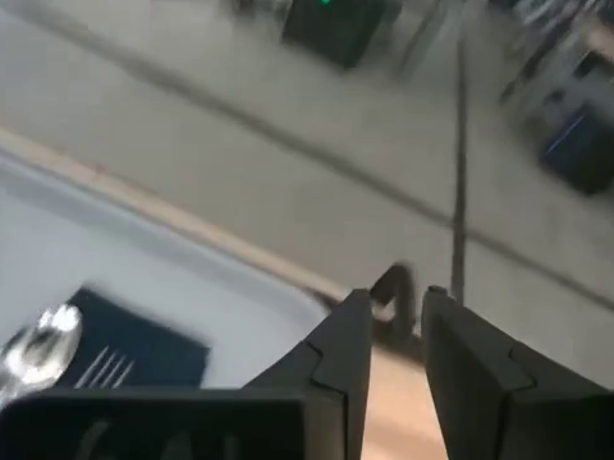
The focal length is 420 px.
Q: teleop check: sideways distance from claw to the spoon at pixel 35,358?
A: 224 mm to the left.
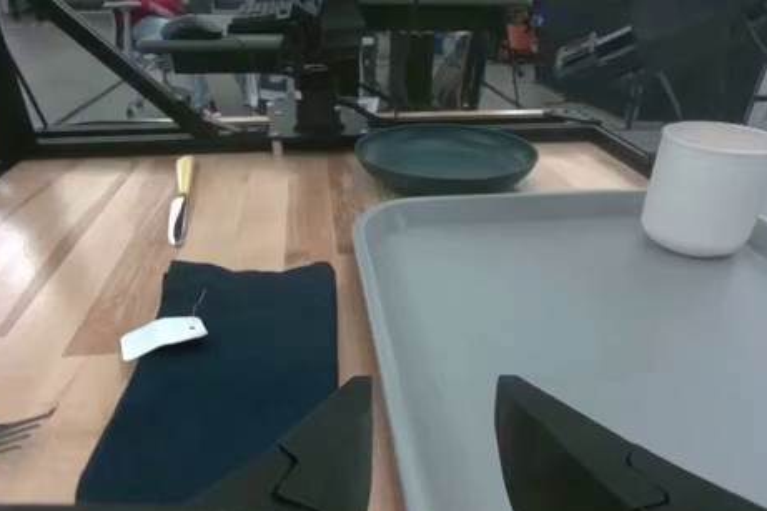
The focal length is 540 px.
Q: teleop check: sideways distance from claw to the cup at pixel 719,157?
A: 232 mm to the right.
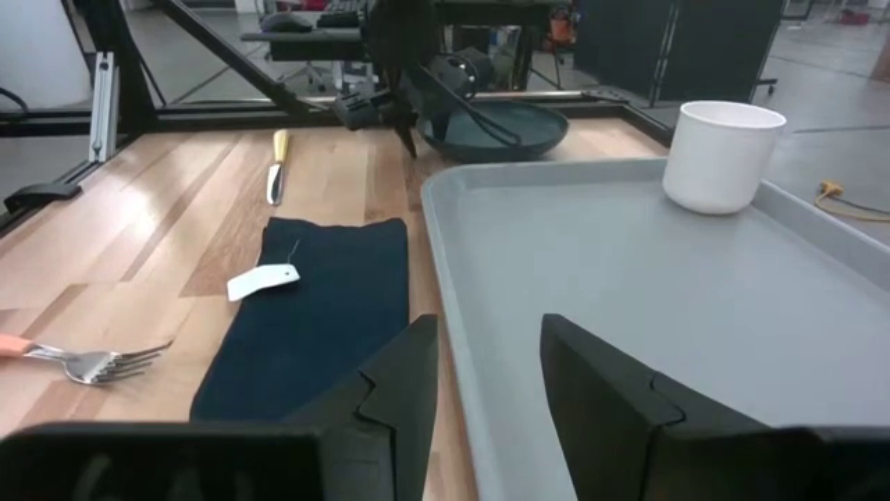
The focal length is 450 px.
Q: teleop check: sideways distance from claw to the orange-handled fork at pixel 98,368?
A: 221 mm to the left.
